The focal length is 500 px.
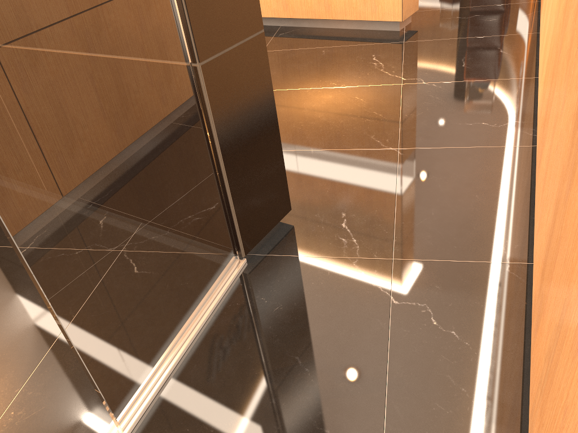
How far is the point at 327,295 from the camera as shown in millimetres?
2056

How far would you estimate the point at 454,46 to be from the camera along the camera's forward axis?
168 inches

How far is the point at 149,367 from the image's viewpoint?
1.74 m

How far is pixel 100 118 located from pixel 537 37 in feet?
13.2

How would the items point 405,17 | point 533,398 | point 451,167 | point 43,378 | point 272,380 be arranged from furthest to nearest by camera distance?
point 405,17, point 451,167, point 43,378, point 272,380, point 533,398

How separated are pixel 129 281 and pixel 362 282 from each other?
962 mm

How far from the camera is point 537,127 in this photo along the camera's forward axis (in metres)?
2.72

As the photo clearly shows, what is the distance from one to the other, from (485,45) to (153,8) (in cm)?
345

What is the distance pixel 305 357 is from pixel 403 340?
14.4 inches

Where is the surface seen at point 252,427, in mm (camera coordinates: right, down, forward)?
(-118, 682, 1619)

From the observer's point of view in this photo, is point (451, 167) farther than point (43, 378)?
Yes

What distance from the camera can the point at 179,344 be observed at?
189 cm

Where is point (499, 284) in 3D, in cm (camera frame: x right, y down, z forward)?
(83, 27, 199)

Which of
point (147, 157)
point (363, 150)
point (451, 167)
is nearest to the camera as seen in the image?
point (147, 157)

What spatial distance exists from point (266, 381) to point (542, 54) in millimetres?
2713

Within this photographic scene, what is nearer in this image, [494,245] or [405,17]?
[494,245]

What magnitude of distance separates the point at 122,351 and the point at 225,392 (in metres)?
0.39

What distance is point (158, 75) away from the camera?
1589mm

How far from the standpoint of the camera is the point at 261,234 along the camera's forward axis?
7.61ft

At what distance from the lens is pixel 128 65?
1459mm

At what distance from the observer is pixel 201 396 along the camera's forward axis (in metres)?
1.74

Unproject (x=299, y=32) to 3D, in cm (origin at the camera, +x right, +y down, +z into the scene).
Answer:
(11, -191, 520)

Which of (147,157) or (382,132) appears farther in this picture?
(382,132)
